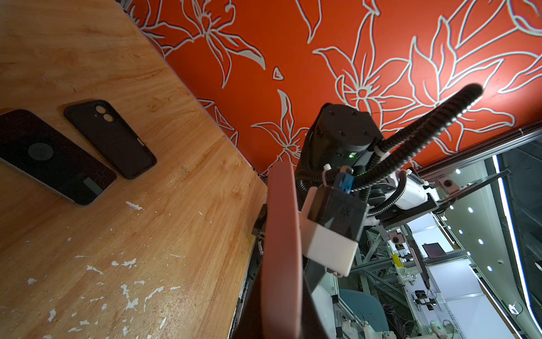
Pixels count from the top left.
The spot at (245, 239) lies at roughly 543 millimetres from the camera.
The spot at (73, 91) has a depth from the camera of 345 millimetres.
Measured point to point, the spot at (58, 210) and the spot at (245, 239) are 380 millimetres apart.
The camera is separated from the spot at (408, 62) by 562 millimetres.
